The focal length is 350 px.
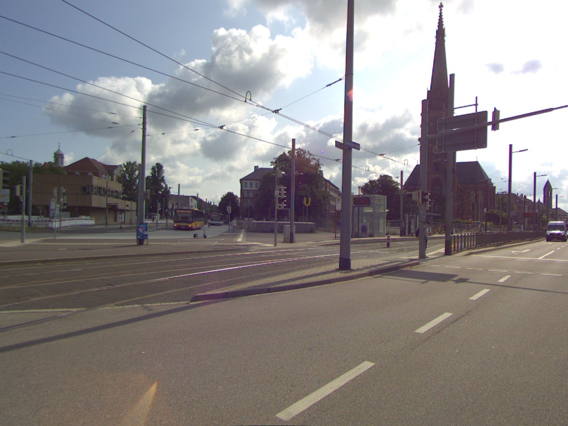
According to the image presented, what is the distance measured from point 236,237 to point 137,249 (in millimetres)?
9541

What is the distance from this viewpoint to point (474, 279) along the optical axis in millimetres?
9323

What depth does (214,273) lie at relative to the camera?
32.2 ft

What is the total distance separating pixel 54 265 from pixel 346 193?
2351 cm

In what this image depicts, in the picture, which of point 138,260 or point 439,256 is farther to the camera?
point 439,256

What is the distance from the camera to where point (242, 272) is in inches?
395

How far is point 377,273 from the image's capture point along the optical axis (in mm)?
10153

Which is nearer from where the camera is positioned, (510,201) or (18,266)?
(18,266)

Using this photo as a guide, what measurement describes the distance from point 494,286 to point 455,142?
9.65 m

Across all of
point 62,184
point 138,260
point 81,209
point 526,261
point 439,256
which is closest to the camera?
point 138,260

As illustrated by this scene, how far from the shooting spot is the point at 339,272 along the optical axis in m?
9.42

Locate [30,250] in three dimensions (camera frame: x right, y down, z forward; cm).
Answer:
(-1001, 143, 1350)

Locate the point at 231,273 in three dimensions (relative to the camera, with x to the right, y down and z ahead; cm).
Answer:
(-148, 165, 985)

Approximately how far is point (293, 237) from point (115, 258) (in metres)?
15.3

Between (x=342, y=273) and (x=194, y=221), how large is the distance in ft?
125

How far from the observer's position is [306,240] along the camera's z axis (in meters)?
24.9

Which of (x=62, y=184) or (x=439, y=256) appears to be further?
(x=62, y=184)

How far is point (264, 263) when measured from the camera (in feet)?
39.9

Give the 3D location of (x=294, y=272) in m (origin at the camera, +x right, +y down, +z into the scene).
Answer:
(0.27, 1.51, 9.22)

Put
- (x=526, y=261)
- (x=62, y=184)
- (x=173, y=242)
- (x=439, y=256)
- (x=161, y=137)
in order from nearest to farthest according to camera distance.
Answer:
(x=526, y=261), (x=439, y=256), (x=173, y=242), (x=161, y=137), (x=62, y=184)

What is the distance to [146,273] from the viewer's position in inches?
370

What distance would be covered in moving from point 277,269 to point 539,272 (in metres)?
7.88

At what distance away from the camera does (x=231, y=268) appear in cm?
1097
